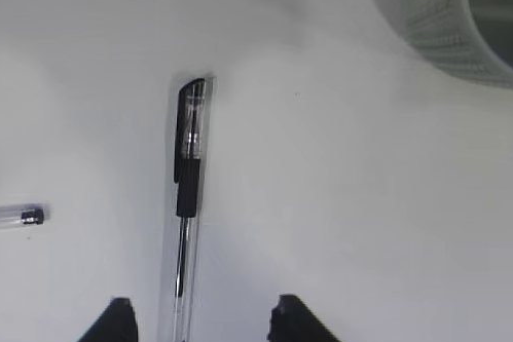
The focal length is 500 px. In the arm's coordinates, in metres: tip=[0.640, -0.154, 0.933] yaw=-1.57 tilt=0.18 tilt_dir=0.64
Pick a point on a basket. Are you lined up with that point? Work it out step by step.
Basket: at (449, 31)
Where the gripper would land: (223, 179)
Gap right in the image ≈ 0.075 m
Gap up in the image ≈ 0.067 m
Image right, in the arm's axes = (cos(yaw), sin(yaw)) = (cos(-1.57), sin(-1.57)) = (0.001, -1.000)
Image up, in the arm's axes = (-sin(yaw), cos(yaw)) = (1.000, 0.001)
Move = gap right · image right + gap up · image up = 0.075 · (0.001, -1.000) + 0.067 · (1.000, 0.001) = (0.067, -0.075) m
New position = tip + move = (0.640, -0.154) + (0.067, -0.075) = (0.707, -0.229) m
Length of the move = √(0.067² + (-0.075)²) = 0.101 m
Lined up (within 0.02 m)? 0.101 ≥ 0.02, so no
